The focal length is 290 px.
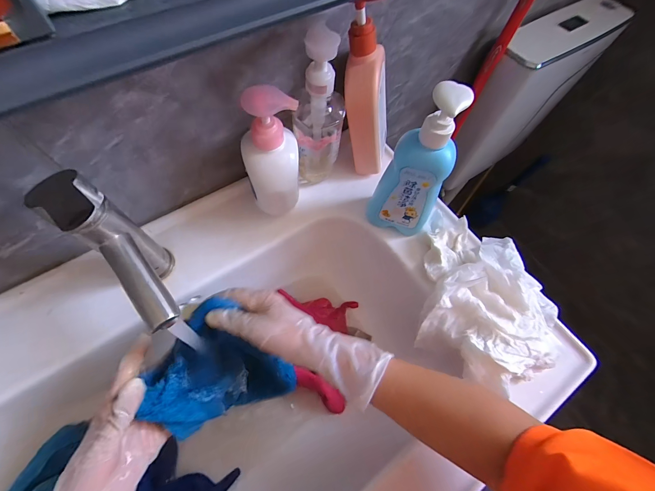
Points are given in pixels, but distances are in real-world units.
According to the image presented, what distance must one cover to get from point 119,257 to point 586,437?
421 millimetres

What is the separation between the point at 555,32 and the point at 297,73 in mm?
579

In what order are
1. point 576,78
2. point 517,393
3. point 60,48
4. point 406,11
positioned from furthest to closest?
point 576,78, point 517,393, point 406,11, point 60,48

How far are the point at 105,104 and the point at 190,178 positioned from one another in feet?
0.432

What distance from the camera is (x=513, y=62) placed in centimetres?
55.4

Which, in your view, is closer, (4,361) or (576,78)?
(4,361)

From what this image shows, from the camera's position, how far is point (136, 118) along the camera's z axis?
0.964ft

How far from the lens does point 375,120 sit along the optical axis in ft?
1.243

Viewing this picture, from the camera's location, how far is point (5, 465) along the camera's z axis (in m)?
0.335

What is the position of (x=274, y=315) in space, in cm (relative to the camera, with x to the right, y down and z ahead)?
(-5.4, 7.2, 30.3)

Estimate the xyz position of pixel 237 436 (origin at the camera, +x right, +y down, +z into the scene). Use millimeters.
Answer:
(-131, 277, 428)

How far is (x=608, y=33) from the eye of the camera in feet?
1.957

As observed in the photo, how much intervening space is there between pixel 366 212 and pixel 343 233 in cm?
5.1

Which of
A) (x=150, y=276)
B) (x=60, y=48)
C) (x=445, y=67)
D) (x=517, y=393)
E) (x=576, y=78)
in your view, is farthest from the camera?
(x=576, y=78)

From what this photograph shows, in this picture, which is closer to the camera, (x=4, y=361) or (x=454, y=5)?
(x=4, y=361)

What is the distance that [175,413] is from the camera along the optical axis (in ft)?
0.981

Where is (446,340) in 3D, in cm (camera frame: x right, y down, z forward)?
(15.1, 12.1, 37.4)

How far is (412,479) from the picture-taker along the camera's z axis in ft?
1.182

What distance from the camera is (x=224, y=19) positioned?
18.4 cm

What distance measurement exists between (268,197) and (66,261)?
0.901 ft

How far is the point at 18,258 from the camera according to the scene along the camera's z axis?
1.110 feet

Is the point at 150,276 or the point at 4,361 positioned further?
the point at 4,361

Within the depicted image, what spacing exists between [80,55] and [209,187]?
0.865 ft
